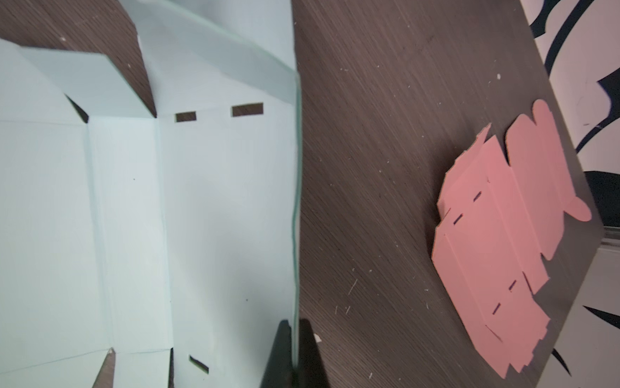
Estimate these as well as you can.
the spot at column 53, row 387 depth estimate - 0.13 m
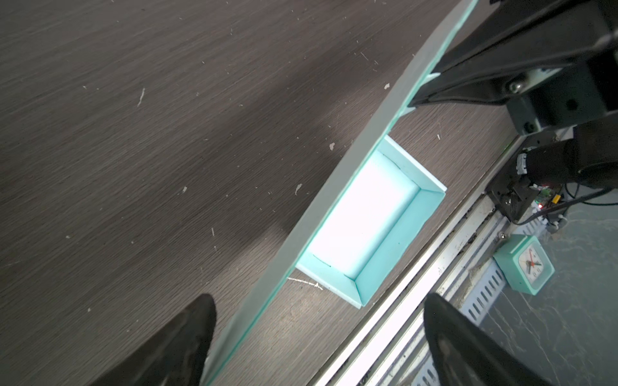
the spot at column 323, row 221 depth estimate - 0.09 m
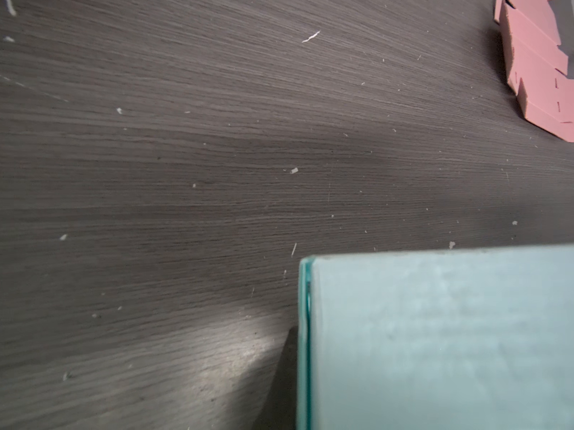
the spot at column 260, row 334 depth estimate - 0.17 m
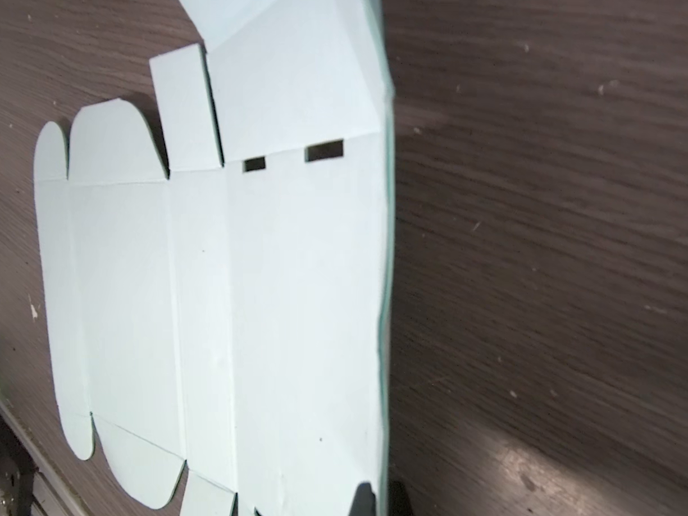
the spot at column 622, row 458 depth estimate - 0.10 m
